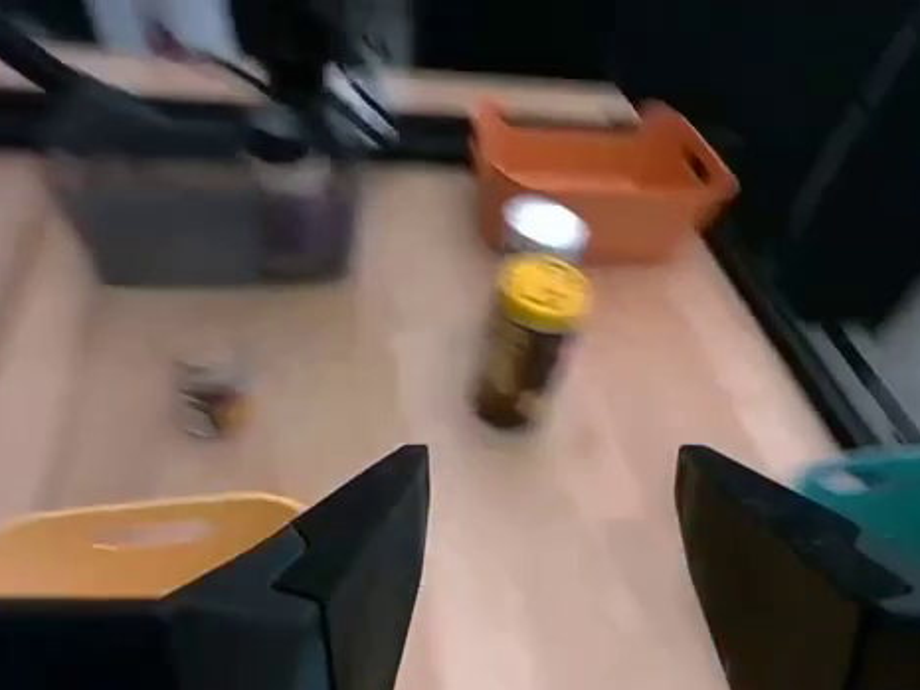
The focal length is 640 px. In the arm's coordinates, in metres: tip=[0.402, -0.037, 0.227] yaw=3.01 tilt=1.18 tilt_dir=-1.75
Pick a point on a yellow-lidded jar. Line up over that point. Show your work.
Yellow-lidded jar: pixel (529, 339)
Going straight down, the gripper lands: below the picture
Error right in the picture: about 0.025 m
Error up in the picture: about 0.196 m
Picture right, in the arm's axes = (cos(yaw), sin(yaw)) = (cos(3.01), sin(3.01)) = (-0.991, 0.131)
Picture up, in the arm's axes = (-sin(yaw), cos(yaw)) = (-0.131, -0.991)
Move = error right * picture right + error up * picture up = 0.025 * (-0.991, 0.131) + 0.196 * (-0.131, -0.991) = (-0.050, -0.191) m
New position = tip + move = (0.402, -0.037) + (-0.050, -0.191) = (0.352, -0.228) m
Length of the move = sqrt((-0.050)^2 + (-0.191)^2) = 0.197 m
Lined up before moving (within 0.02 m)? 0.197 >= 0.02, so no
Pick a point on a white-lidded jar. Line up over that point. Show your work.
White-lidded jar: pixel (545, 226)
Going straight down, the gripper lands: below the picture
Error right in the picture: about 0.032 m
Error up in the picture: about 0.268 m
Picture right, in the arm's axes = (cos(yaw), sin(yaw)) = (cos(3.01), sin(3.01)) = (-0.991, 0.131)
Picture up, in the arm's axes = (-sin(yaw), cos(yaw)) = (-0.131, -0.991)
Move = error right * picture right + error up * picture up = 0.032 * (-0.991, 0.131) + 0.268 * (-0.131, -0.991) = (-0.067, -0.261) m
New position = tip + move = (0.402, -0.037) + (-0.067, -0.261) = (0.335, -0.298) m
Length of the move = sqrt((-0.067)^2 + (-0.261)^2) = 0.269 m
Lined up before moving (within 0.02 m)? 0.269 >= 0.02, so no
